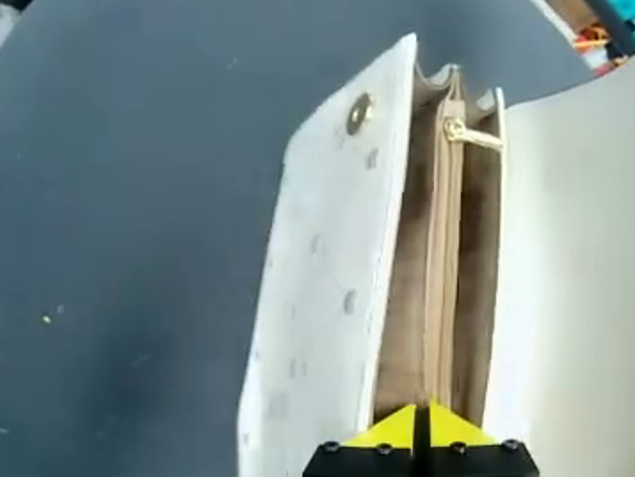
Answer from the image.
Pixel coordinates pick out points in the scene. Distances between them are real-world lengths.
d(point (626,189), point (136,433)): 25 cm
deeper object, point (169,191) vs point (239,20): point (239,20)
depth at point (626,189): 8 cm
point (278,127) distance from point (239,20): 10 cm
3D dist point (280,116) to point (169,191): 9 cm
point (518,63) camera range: 38 cm
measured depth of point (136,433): 17 cm
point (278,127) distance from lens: 24 cm
